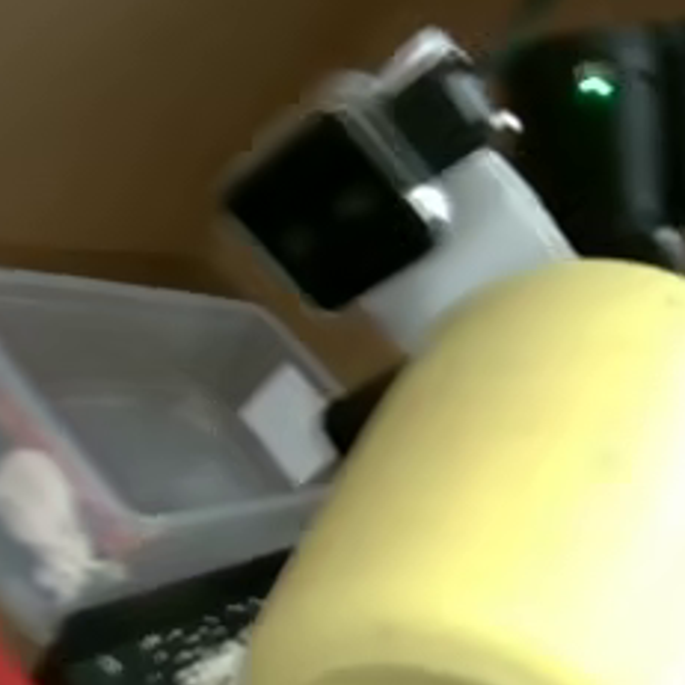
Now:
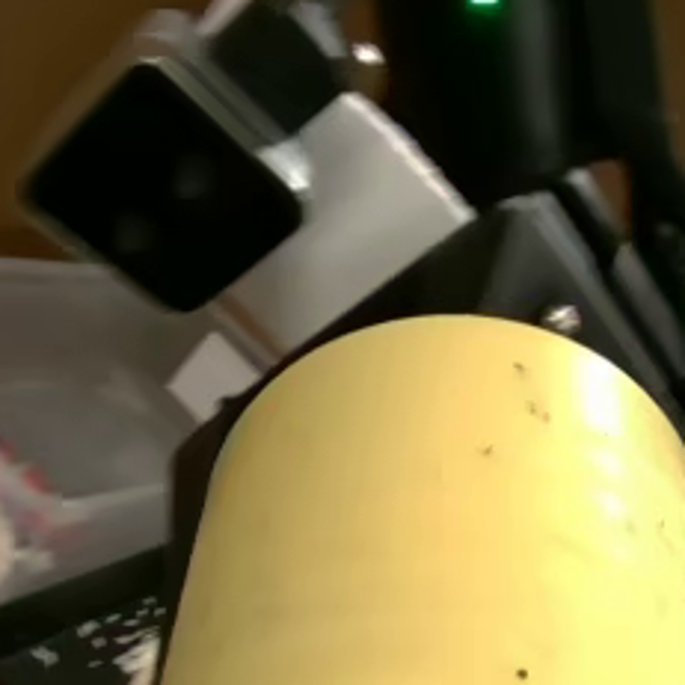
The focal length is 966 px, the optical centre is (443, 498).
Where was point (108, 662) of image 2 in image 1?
[168, 676]
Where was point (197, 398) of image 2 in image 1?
[266, 426]
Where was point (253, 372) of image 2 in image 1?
[322, 400]
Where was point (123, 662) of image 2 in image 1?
[182, 677]
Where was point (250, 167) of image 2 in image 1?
moved
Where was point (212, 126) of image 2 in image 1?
moved
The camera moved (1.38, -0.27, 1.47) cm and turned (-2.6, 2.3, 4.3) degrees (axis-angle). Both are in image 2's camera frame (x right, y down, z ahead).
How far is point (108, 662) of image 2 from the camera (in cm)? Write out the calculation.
In image 1: (168, 676)
Lens distortion: small
With the camera's turn undone = (168, 676) rotated by (2.6, -2.3, -4.3) degrees = (141, 655)
Parallax in x = 141 - 108 = 33 px
Pixels from centre = 141 - 443 = -302 px
Depth = (focal length * move right - pixels from centre * move ahead) / parallax = (966 * 1.38 - (-302) * 1.47) / 33 = (1333.08 - (-443.94)) / 33 = 1777.02 / 33 = 53.8 cm
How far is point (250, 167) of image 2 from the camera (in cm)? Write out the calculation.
In image 1: it moved, so can't triangulate
Estimated depth ≈ 17.7 cm
